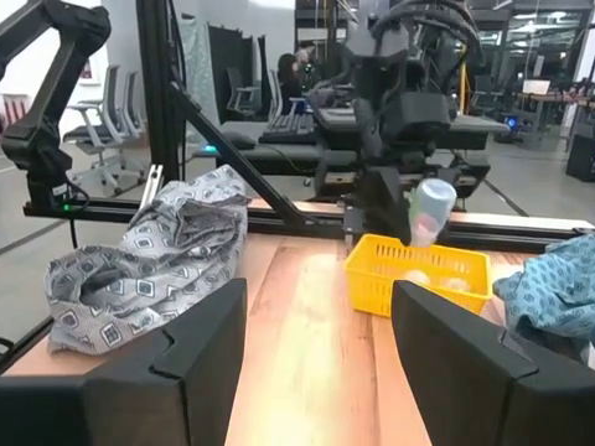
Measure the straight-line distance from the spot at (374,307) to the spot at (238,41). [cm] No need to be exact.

566 cm

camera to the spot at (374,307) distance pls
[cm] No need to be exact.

45 cm

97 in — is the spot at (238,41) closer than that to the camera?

No

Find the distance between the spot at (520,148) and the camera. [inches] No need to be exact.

220 in

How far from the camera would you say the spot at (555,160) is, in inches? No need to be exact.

204 in

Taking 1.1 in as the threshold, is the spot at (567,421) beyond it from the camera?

Yes

